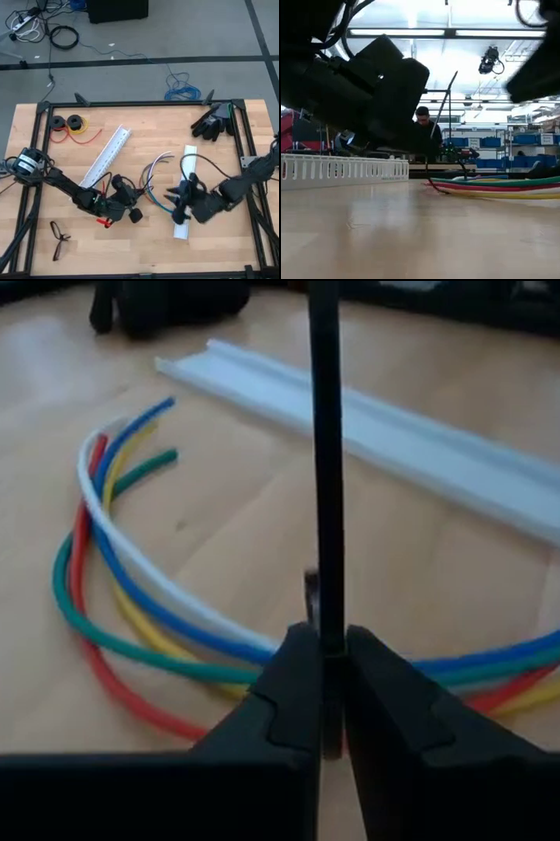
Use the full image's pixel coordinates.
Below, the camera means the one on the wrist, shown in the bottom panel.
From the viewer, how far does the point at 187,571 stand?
0.640ft

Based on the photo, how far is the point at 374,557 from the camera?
0.202 m

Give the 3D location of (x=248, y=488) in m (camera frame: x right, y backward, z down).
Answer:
(-0.015, -0.238, -0.034)

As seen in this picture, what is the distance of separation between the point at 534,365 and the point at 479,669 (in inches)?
11.93

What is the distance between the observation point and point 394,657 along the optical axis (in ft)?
0.296

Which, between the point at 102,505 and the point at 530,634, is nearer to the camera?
the point at 530,634

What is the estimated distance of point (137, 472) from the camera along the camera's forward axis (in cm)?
24.2

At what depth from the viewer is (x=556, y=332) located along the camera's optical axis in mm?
397

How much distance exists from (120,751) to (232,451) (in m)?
0.166

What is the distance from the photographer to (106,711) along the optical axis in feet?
0.492

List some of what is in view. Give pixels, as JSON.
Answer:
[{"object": "thin straight black plastic ziptie", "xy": [323, 468]}]

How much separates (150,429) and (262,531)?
0.361 feet

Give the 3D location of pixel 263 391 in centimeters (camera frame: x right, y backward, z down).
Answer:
(-1.0, -31.4, -10.5)

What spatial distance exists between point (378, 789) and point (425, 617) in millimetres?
108

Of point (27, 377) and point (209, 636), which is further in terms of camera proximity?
point (27, 377)

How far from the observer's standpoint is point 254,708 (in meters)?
0.070

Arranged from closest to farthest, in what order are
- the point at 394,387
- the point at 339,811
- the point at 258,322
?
the point at 339,811 < the point at 394,387 < the point at 258,322

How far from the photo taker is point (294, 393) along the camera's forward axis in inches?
12.30
